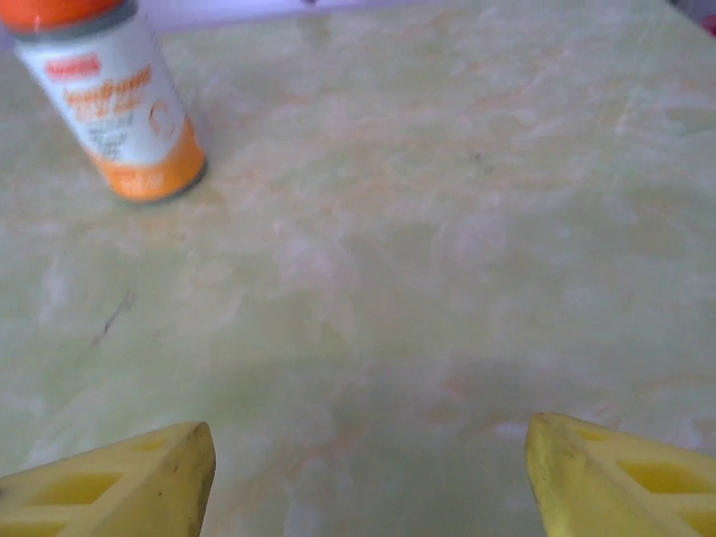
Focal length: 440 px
what is distance of pixel 68,260 to the camera
21.0 centimetres.
Please tell me the depth of pixel 468,371 as seen from the camera.
15.8 centimetres.
Quick sanity check: pixel 558,35 more than 20 centimetres out from the camera? Yes or no?
Yes.
Where along the depth axis is pixel 506,83, counting from the camera?
28.0 centimetres.
depth of pixel 338,435
14.7 centimetres.
